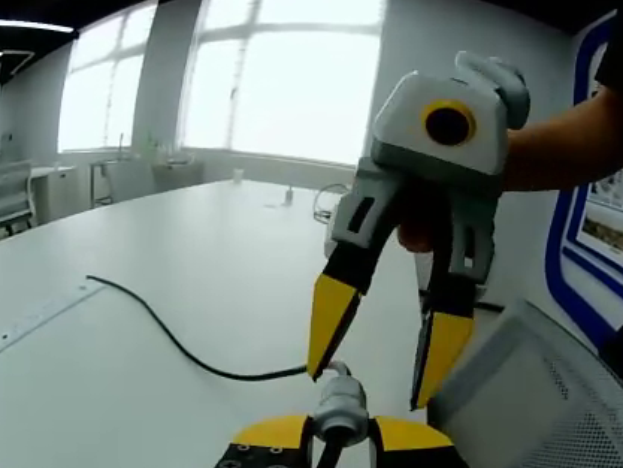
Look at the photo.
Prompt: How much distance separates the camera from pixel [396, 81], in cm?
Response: 213.5 cm, roughly.

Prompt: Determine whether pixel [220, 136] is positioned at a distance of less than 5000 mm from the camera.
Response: Yes

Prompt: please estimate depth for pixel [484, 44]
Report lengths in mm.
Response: Close to 1827 mm.

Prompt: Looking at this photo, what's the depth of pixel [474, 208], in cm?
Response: Its depth is about 16.9 cm.

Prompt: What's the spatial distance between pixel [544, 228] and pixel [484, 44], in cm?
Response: That's roughly 148.8 cm.

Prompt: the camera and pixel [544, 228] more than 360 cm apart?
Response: No

